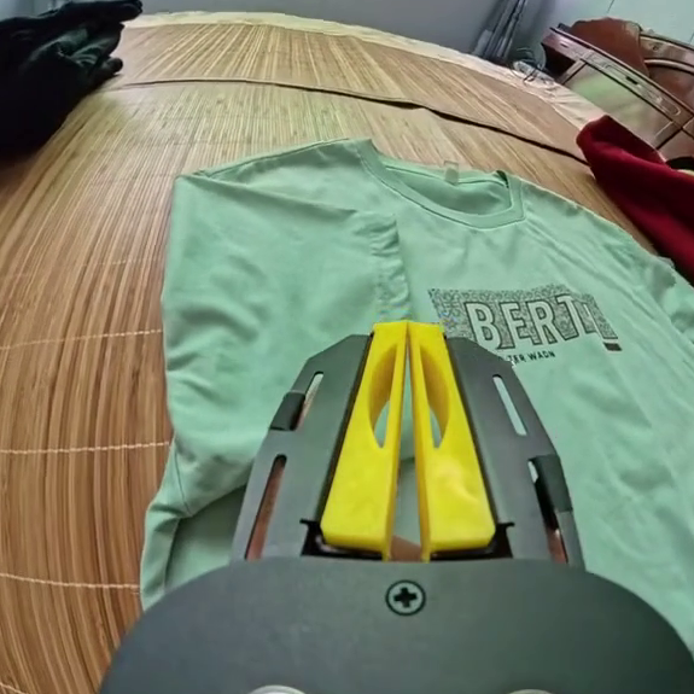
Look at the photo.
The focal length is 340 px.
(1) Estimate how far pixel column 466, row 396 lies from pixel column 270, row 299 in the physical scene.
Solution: Roughly 0.183 m.
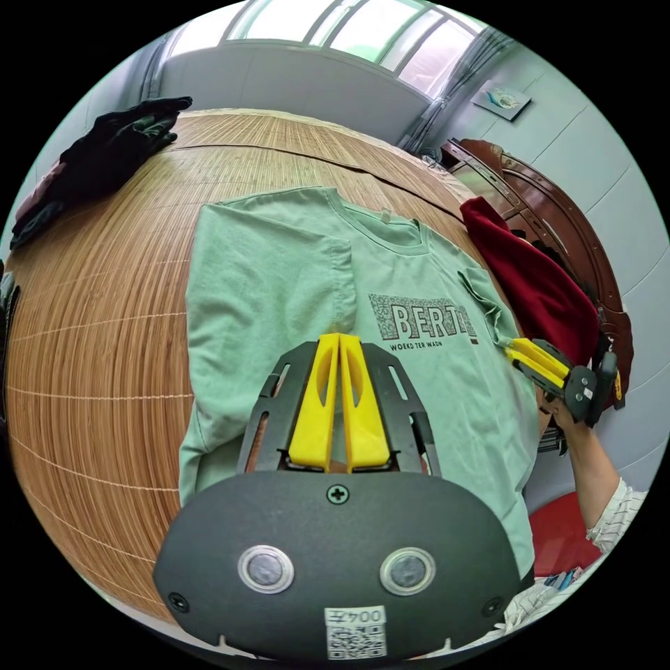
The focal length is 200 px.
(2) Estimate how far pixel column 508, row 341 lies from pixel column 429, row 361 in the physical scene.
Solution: Roughly 0.288 m.
